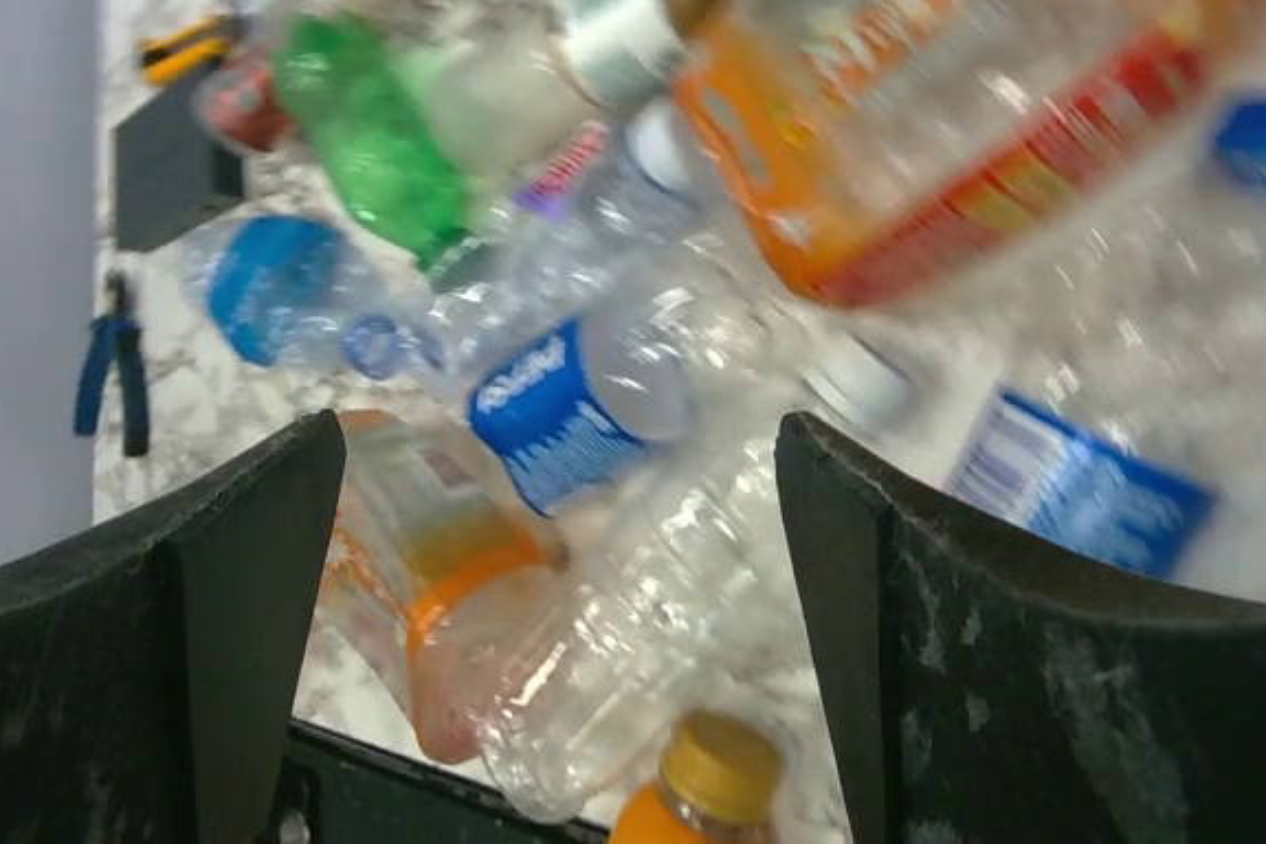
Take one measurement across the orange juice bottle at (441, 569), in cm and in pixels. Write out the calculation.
Actual size ≈ 14.5 cm
Edge pixels: (423, 750), (457, 427)
Size in pixels = √((457 − 423)² + (750 − 427)²) = 325 px
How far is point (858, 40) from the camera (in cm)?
24.4
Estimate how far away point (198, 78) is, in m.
0.590
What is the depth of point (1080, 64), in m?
0.205
